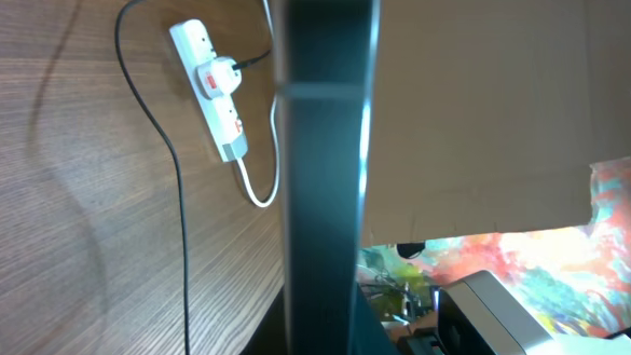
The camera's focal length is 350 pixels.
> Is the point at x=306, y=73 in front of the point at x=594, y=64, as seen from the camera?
Yes
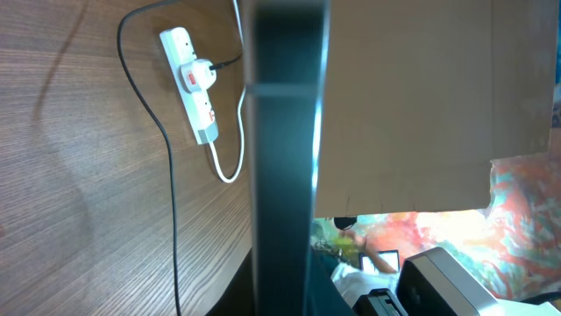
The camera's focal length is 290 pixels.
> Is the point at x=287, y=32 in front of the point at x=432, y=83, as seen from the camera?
Yes
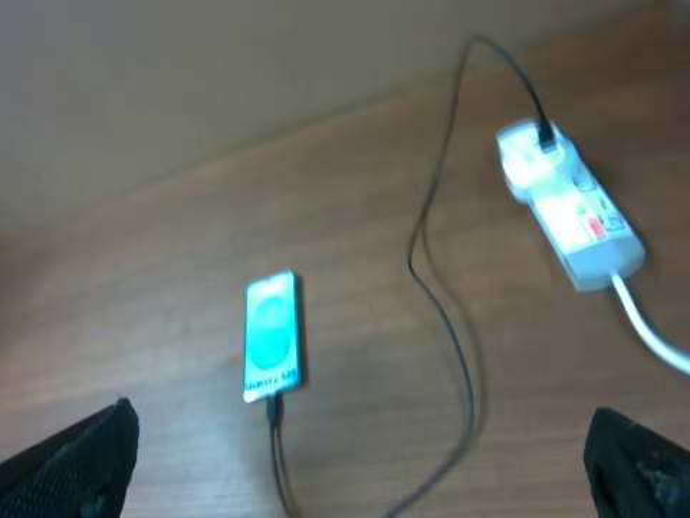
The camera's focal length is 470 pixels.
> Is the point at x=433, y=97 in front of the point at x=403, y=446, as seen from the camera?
No
